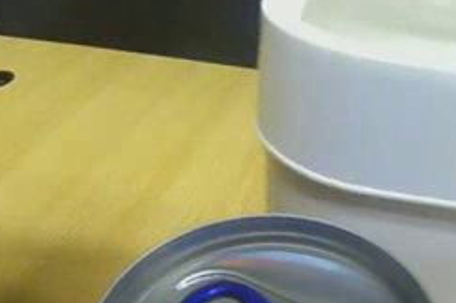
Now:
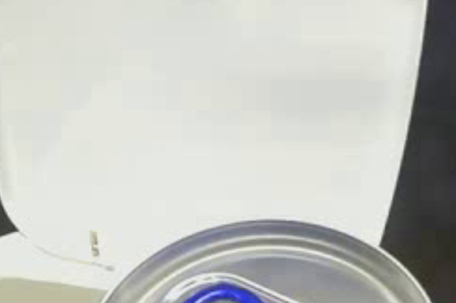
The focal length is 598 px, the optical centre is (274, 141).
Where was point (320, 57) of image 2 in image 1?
out of view
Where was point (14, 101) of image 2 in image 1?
out of view
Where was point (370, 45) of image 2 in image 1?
out of view
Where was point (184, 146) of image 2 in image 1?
out of view
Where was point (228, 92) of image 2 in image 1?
out of view
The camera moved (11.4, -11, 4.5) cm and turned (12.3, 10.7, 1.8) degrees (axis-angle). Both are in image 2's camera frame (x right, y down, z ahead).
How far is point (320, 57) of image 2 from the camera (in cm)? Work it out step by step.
Same point in image 1: out of view, so can't triangulate
Depth ≈ 22.7 cm
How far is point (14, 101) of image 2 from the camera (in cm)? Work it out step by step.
Same point in image 1: out of view, so can't triangulate
Depth ≈ 25.6 cm
